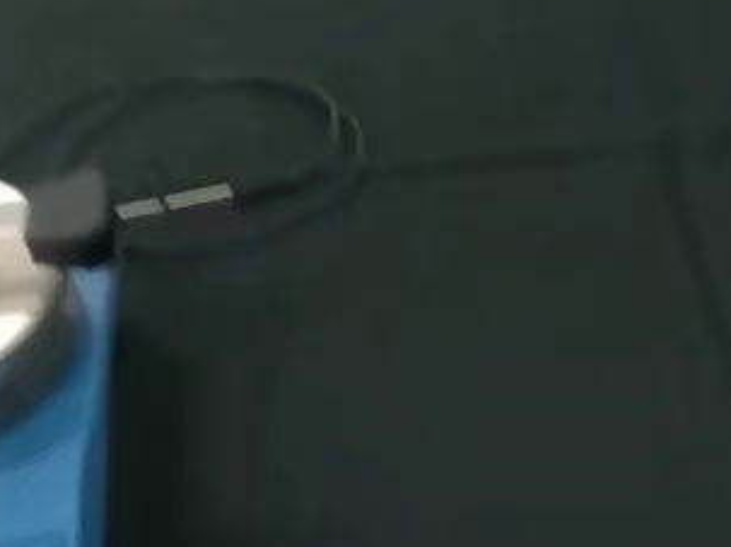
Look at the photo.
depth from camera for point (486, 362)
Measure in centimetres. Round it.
63 cm, roughly.
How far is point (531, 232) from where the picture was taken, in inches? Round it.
The camera is 27 in from point (531, 232).
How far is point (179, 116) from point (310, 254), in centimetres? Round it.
Approximately 14 cm.
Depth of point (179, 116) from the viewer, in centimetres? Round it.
Roughly 79 cm from the viewpoint.
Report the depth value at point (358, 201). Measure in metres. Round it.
Around 0.72 m.
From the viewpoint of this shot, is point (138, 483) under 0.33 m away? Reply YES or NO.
NO.
